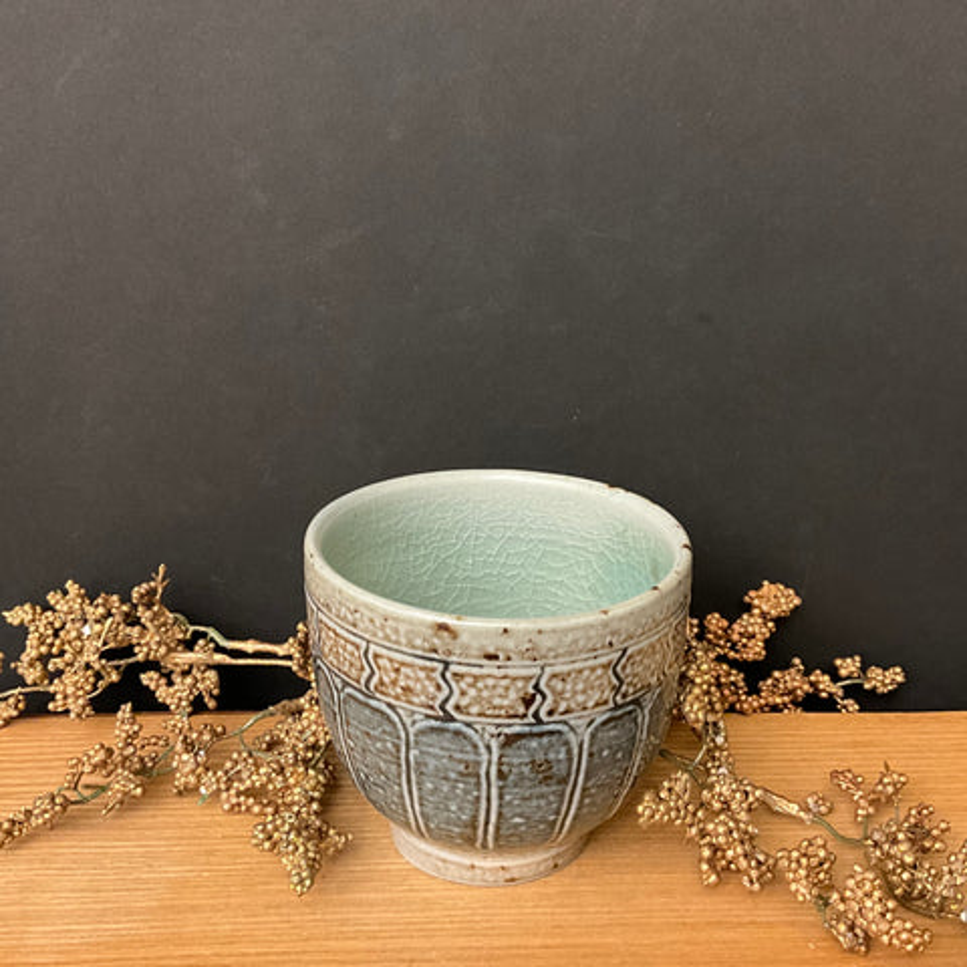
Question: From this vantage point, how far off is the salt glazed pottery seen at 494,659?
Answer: 38.7 centimeters

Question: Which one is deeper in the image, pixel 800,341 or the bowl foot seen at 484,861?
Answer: pixel 800,341

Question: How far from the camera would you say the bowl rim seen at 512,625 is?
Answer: 38.4 centimeters

